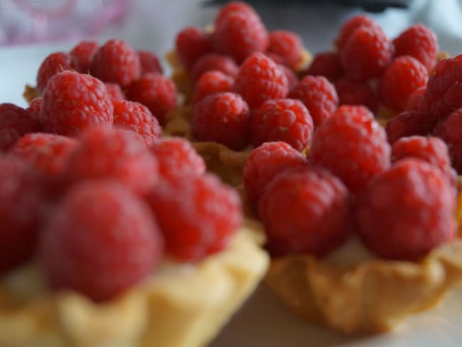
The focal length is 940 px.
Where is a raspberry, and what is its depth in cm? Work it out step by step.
Location: (100, 242)
Edge pixels: (42, 269), (153, 216)
Span in pixels = sqrt((153 - 42)^2 + (269 - 216)^2) = 123 px
Physical span ≈ 1.9 cm
Distance from the camera = focal length * physical span / span in pixels = 940 * 1.9 / 123 = 14.5 cm
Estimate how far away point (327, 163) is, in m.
0.181
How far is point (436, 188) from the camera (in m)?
0.169
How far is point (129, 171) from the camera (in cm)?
15.2
